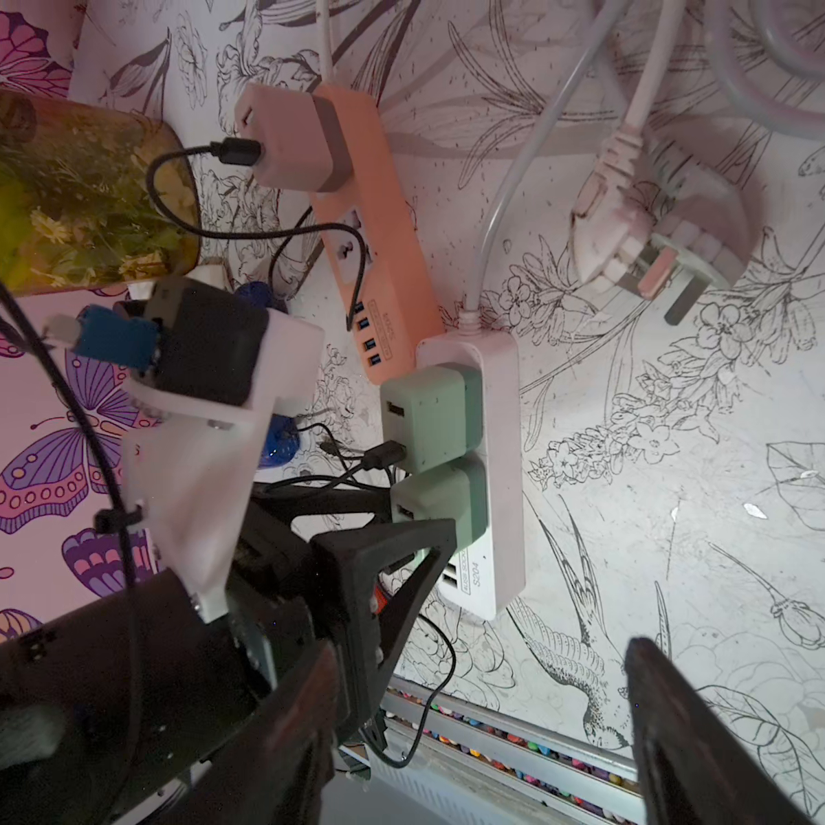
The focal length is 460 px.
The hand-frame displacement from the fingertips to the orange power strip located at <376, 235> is 0.060m to the left, 0.051m up and 0.209m forward.
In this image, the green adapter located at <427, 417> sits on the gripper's left.
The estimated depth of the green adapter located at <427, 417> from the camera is 0.209m.
